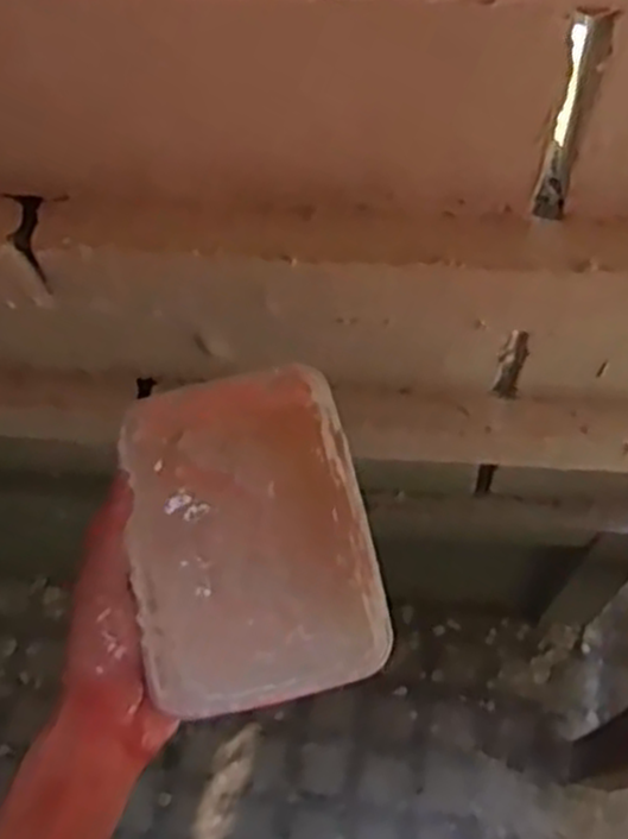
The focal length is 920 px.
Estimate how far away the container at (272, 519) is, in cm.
46.9
